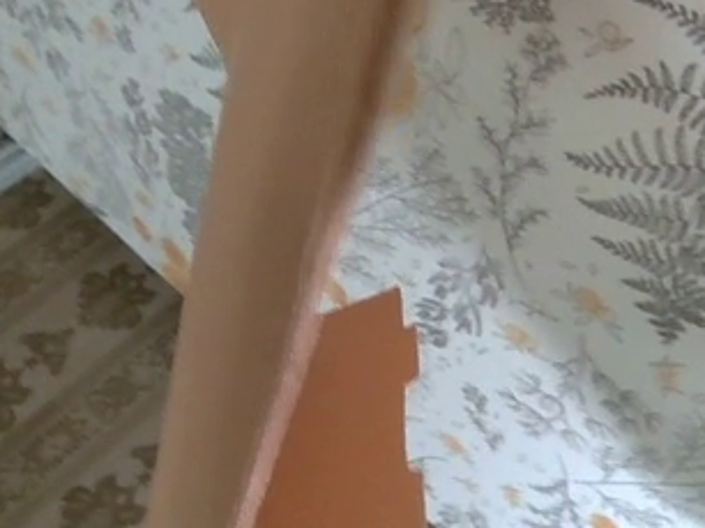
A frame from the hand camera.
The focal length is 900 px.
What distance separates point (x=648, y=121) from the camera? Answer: Approximately 12.0 inches.
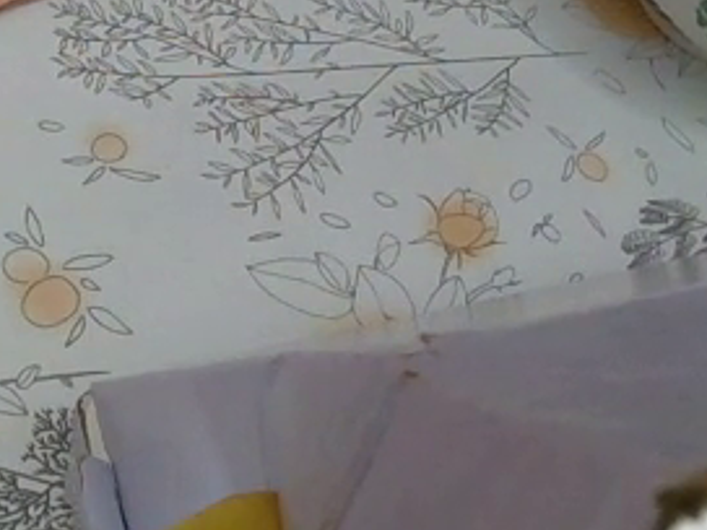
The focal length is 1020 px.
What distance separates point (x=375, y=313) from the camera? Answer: Approximately 9.5 inches.
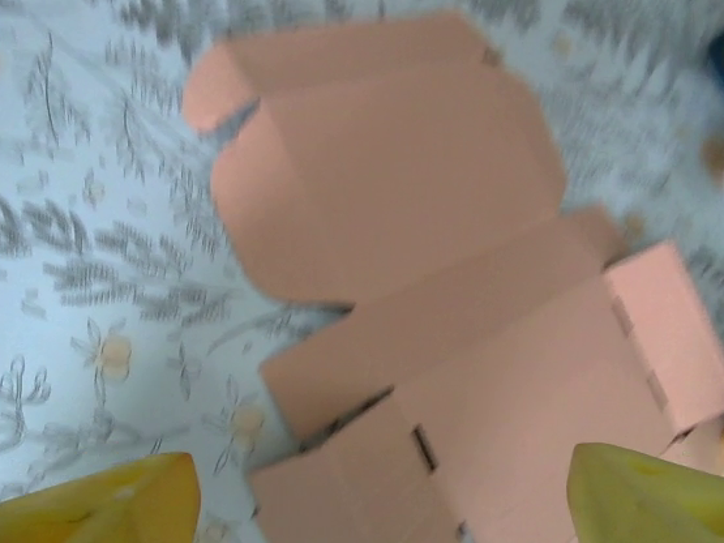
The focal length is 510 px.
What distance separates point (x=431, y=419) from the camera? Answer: Approximately 8.5 inches.
